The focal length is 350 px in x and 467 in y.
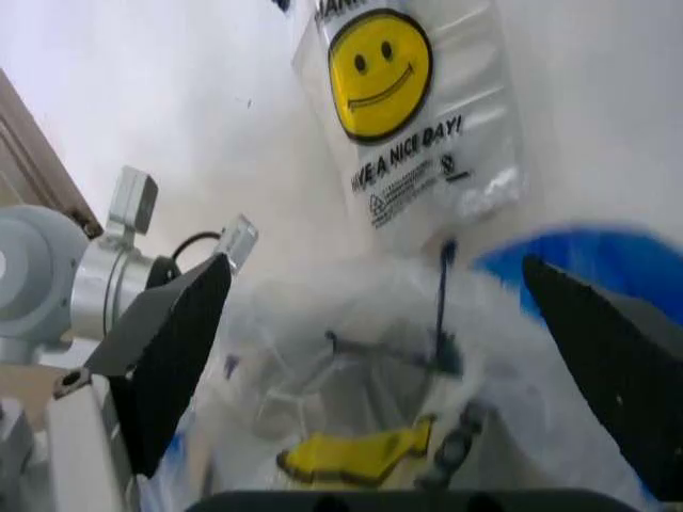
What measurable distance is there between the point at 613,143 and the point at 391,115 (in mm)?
281

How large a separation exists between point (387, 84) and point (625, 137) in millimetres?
300

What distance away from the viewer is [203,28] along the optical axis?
1.832ft

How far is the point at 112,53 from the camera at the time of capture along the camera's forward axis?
0.64 meters

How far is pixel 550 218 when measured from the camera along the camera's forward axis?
0.49 m

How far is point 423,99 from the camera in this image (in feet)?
1.55

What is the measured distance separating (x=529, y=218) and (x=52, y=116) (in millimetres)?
983

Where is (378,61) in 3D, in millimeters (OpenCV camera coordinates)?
(51, -190, 441)

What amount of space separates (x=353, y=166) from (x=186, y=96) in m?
0.36

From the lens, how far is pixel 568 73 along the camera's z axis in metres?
0.42

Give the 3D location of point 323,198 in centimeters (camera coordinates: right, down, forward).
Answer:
(-2.6, -7.9, 60.9)

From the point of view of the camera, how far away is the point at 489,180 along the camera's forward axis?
0.48m

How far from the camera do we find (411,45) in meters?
0.45

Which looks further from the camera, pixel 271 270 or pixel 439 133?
pixel 271 270

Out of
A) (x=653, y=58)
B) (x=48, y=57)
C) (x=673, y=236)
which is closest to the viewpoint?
(x=653, y=58)

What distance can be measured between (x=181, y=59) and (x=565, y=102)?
1.941 feet

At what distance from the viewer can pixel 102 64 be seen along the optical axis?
65.8 centimetres

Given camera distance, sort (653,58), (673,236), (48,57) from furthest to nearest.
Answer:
1. (48,57)
2. (673,236)
3. (653,58)

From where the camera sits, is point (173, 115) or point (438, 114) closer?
point (438, 114)

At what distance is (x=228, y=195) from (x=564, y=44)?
1.855 ft

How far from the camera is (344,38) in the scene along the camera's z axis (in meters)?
0.43

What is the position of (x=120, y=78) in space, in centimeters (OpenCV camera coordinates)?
(-41.9, -26.0, 65.7)
